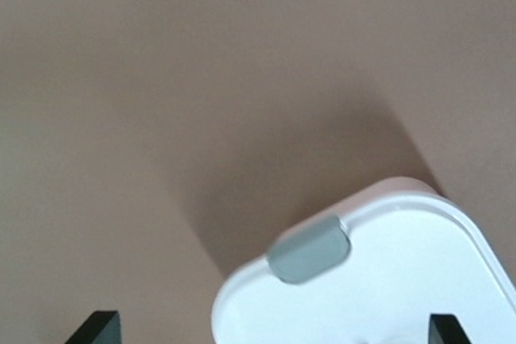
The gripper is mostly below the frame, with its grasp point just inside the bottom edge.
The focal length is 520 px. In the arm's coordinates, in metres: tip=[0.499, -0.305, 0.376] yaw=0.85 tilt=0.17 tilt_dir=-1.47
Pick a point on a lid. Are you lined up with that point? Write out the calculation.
Lid: at (439, 259)
Going straight down, the gripper lands at: (339, 127)
Error right in the picture ≈ 0.082 m
Error up in the picture ≈ -0.070 m
Picture right, in the arm's axes = (cos(yaw), sin(yaw)) = (cos(0.85), sin(0.85)) = (0.660, 0.751)
Picture up, in the arm's axes = (-sin(yaw), cos(yaw)) = (-0.751, 0.660)
Move = error right × picture right + error up × picture up = 0.082 × (0.660, 0.751) + (-0.070) × (-0.751, 0.660) = (0.107, 0.015) m
Goal = tip + move = (0.499, -0.305) + (0.107, 0.015) = (0.606, -0.290) m
Length of the move = √(0.107² + 0.015²) = 0.108 m
Lined up (within 0.02 m)? 0.108 ≥ 0.02, so no
